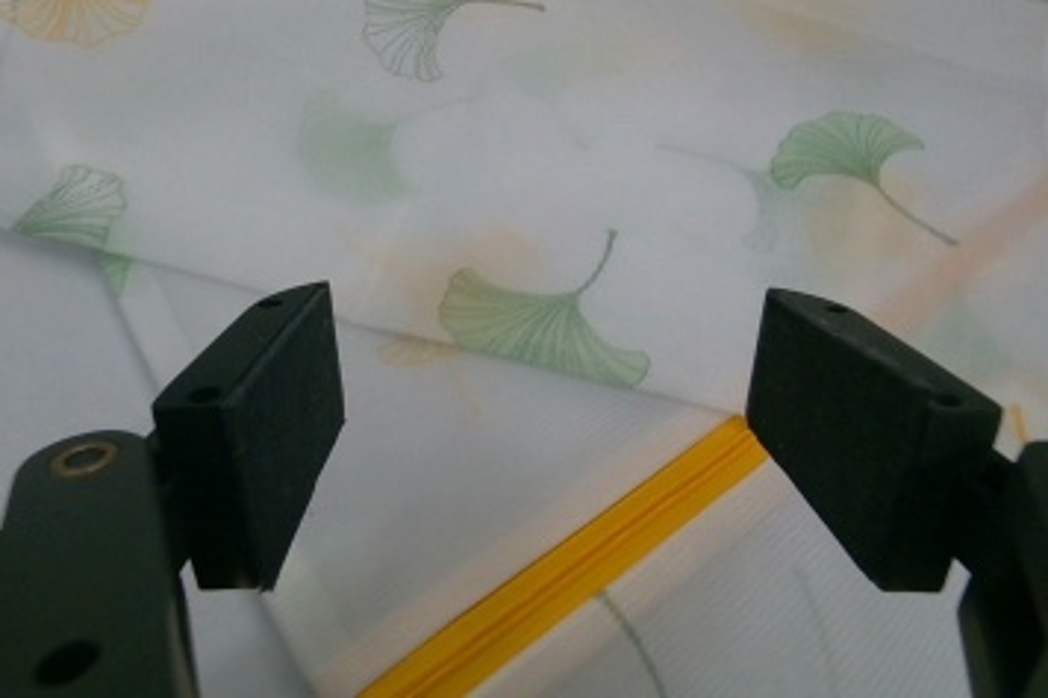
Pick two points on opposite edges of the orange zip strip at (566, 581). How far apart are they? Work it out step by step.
Real size ≈ 1.2 cm
Opposite edges: (546, 554), (583, 603)
Size in the image = √((583 − 546)² + (603 − 554)²) = 61 px
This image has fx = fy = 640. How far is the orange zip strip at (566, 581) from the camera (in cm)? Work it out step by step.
Distance = focal length × real size ÷ size in the image = 640 × 1.2 ÷ 61 = 12.6 cm
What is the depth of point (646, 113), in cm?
21.8
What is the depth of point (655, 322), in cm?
17.3
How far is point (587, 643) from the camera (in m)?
0.128
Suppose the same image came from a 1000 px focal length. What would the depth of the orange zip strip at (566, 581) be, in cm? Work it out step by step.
Distance = focal length × real size ÷ size in the image = 1000 × 1.2 ÷ 61 = 19.7 cm
